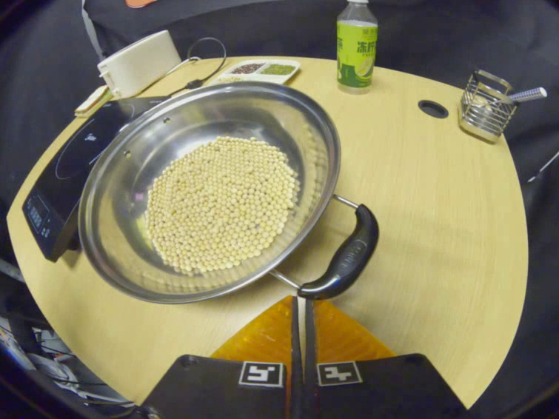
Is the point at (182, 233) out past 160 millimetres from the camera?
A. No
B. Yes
B. Yes
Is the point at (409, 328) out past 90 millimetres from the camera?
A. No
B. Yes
B. Yes
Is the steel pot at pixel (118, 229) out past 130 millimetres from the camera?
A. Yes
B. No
A. Yes
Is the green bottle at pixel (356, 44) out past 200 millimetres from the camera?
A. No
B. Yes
B. Yes
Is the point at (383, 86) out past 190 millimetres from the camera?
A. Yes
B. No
A. Yes
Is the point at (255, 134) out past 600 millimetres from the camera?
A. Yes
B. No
B. No
